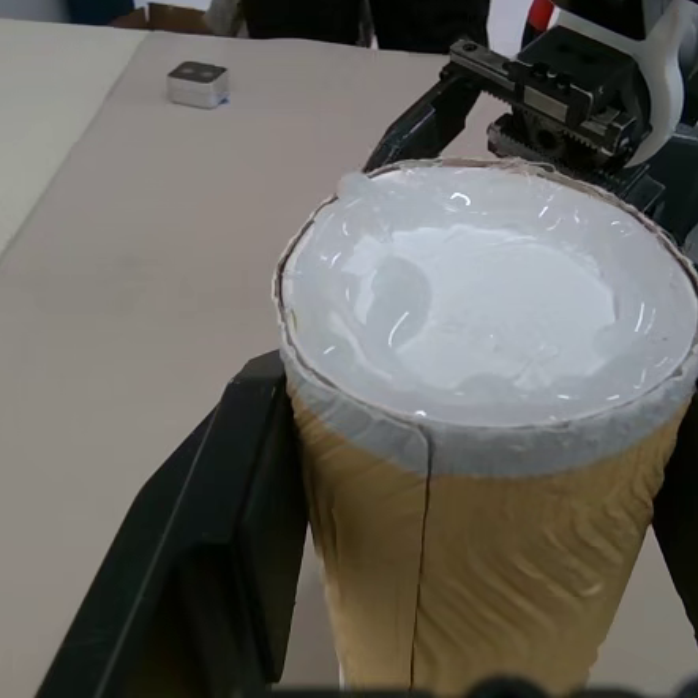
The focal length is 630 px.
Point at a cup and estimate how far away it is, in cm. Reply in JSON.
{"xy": [488, 414], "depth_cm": 6.1}
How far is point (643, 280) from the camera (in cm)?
7.9
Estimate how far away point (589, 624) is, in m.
0.082
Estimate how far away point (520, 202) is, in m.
0.091
